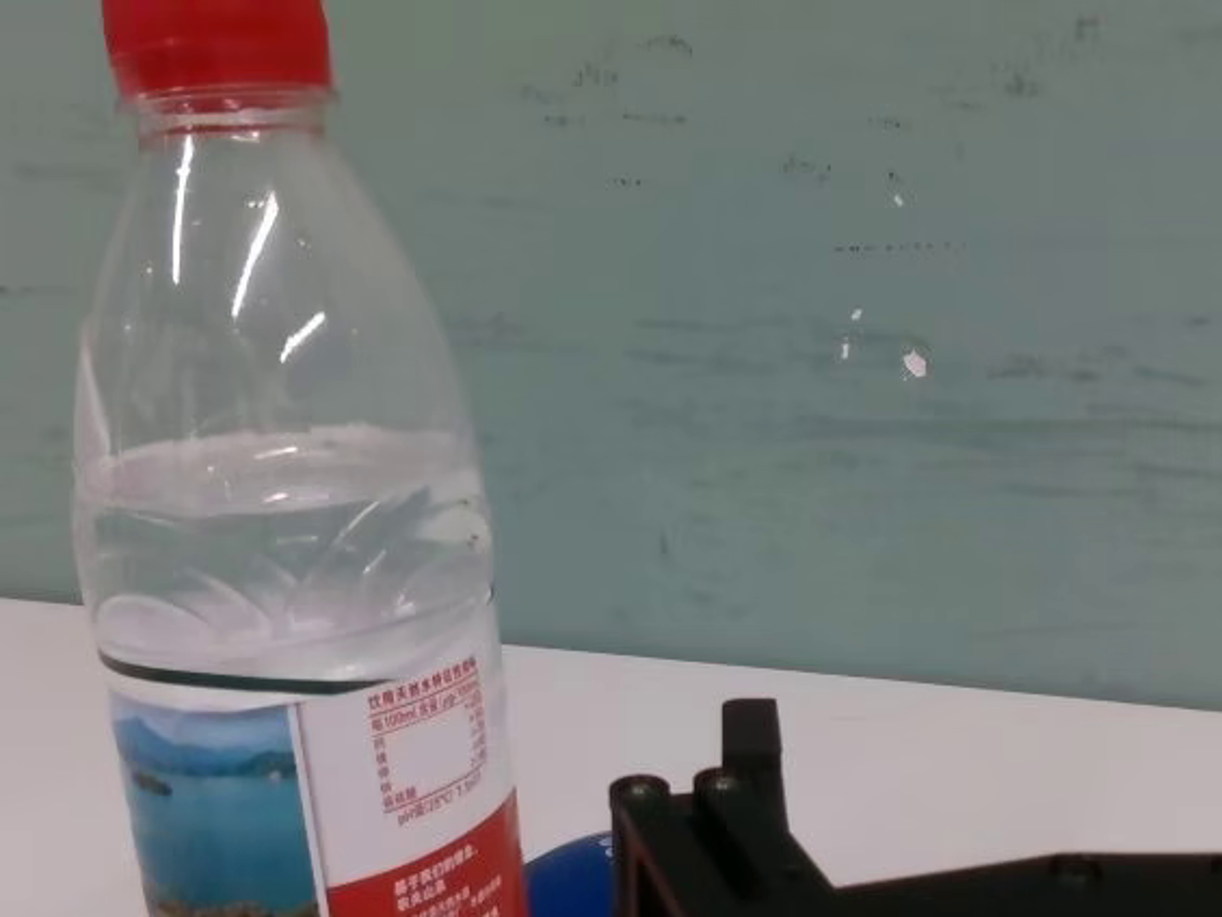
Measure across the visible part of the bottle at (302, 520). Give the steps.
True span: about 6.3 cm
Endpoints: (73, 544), (484, 502)
Span in pixels = sqrt((484 - 73)^2 + (544 - 502)^2) = 413 px
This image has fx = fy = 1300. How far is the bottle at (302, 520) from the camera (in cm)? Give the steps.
Depth = focal length * true span / span in pixels = 1300 * 6.3 / 413 = 19.8 cm
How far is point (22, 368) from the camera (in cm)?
64.1
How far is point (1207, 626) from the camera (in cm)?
46.4
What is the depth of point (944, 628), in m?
0.500
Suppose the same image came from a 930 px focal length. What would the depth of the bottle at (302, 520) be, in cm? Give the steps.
Depth = focal length * true span / span in pixels = 930 * 6.3 / 413 = 14.2 cm
